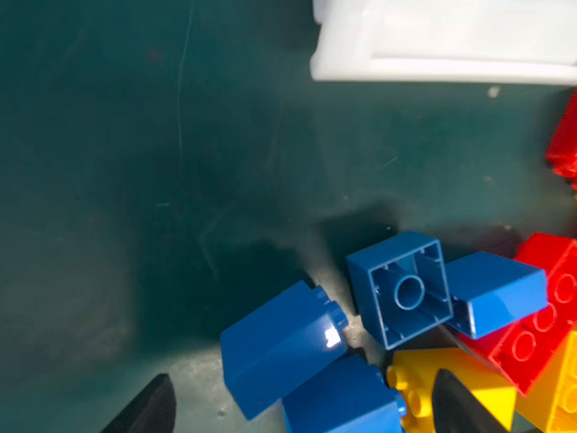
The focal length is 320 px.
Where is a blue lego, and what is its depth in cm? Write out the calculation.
Location: (398, 278)
Edge pixels: (357, 303), (445, 276)
Apparent size = √((445 - 357)² + (303 - 276)²) = 92 px
Physical size ≈ 3.6 cm
Depth = focal length × physical size / apparent size = 320 × 3.6 / 92 = 12.5 cm
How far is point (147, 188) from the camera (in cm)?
11.3
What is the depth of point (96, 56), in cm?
10.5
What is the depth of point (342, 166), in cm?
13.2
